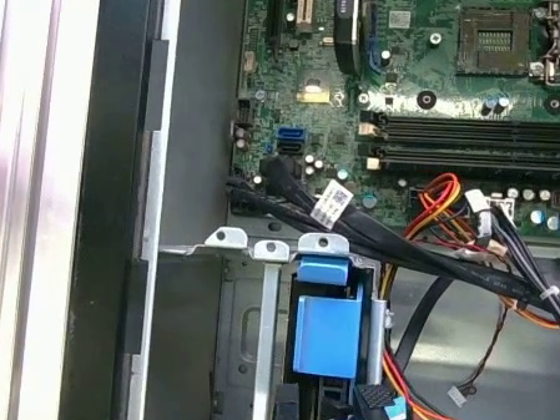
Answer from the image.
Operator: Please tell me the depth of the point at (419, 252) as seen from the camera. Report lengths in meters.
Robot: 0.232 m
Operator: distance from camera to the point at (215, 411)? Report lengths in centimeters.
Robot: 32.4 cm
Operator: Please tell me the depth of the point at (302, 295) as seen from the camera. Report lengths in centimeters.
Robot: 16.9 cm
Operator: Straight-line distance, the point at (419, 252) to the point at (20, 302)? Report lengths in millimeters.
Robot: 293 mm
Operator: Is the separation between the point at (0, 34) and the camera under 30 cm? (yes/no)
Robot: No
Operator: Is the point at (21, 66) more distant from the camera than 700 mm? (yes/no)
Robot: No
